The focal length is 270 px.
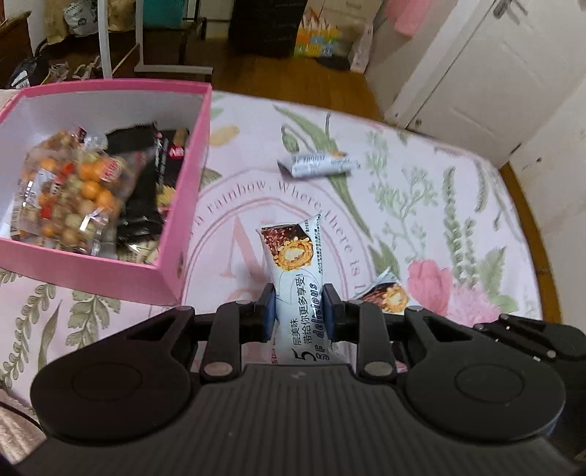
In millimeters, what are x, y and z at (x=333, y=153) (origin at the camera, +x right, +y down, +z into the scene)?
(48, -95, 348)

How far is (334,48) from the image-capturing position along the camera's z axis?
4.681 ft

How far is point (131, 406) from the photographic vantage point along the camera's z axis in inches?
1.65

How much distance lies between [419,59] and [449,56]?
0.145 m

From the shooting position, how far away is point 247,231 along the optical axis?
298mm

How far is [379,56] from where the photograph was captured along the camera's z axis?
1.299 meters

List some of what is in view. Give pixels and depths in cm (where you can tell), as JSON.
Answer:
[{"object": "glossy white wafer bar", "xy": [293, 264], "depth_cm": 14.3}, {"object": "open pink cardboard box", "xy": [185, 205]}, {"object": "white panelled door", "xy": [487, 70], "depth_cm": 90.6}, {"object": "pale pink cloth", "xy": [421, 205], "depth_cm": 38.6}, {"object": "black foil packet", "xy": [147, 183], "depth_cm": 21.2}]

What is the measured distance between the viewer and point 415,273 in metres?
0.324

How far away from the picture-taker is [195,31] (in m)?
1.219

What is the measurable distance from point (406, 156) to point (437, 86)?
37.58 inches

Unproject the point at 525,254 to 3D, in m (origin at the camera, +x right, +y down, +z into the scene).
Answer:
(0.466, 0.059, 0.411)

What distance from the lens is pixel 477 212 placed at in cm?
42.2

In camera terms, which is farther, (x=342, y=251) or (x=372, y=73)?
(x=372, y=73)

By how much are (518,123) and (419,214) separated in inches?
58.10

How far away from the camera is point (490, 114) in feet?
3.696

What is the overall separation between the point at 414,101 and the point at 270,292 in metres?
1.350

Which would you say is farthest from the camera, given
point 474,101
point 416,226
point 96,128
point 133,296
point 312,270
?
point 474,101

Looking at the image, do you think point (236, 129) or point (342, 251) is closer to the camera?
point (342, 251)
